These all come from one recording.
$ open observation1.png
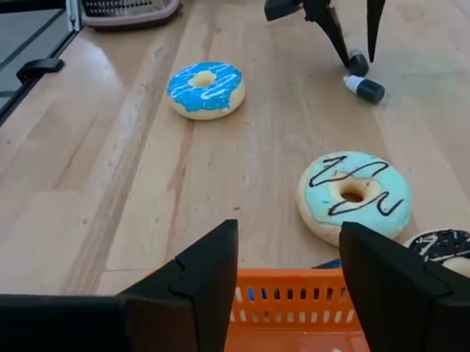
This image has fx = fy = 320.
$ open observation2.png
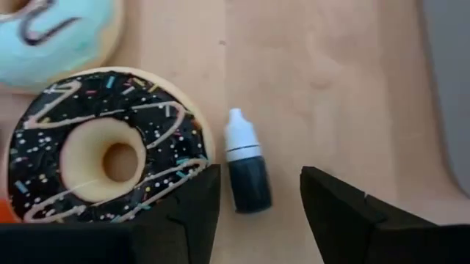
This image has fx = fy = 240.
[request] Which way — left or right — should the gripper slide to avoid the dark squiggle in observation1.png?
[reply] left
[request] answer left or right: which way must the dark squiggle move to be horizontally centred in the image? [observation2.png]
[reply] right
